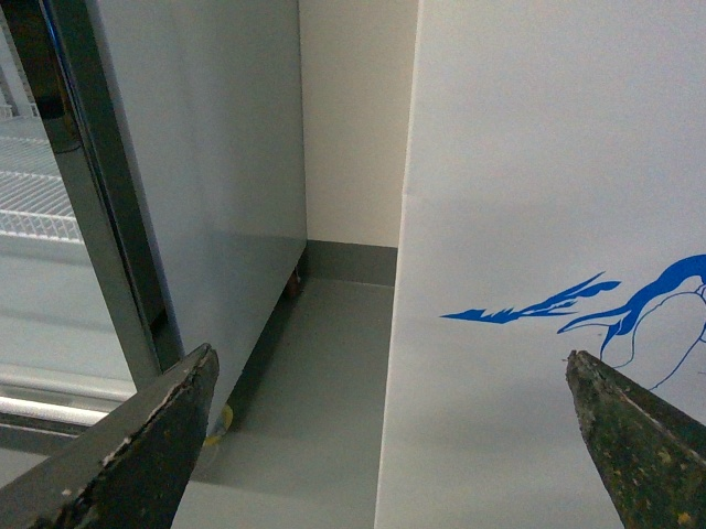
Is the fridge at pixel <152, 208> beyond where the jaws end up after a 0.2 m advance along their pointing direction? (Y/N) Y.
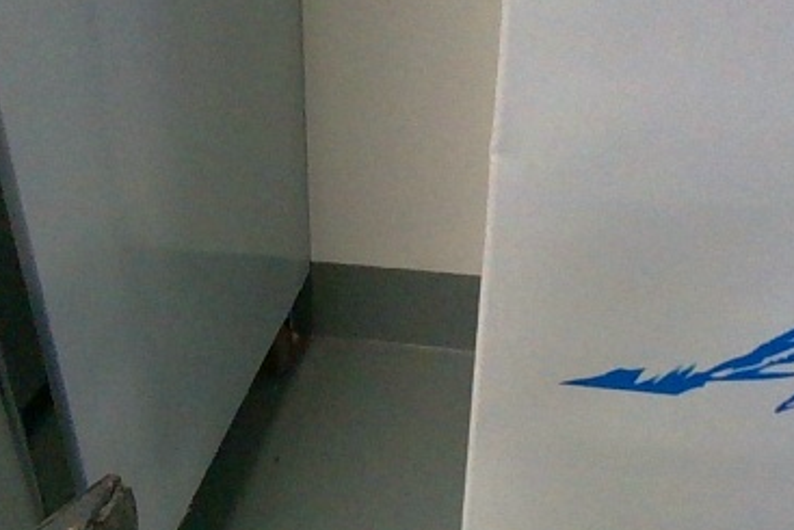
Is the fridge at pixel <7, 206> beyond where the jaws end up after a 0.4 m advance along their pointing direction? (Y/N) N.
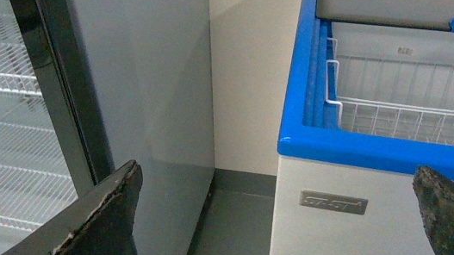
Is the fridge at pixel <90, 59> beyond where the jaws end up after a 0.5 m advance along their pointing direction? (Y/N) N.
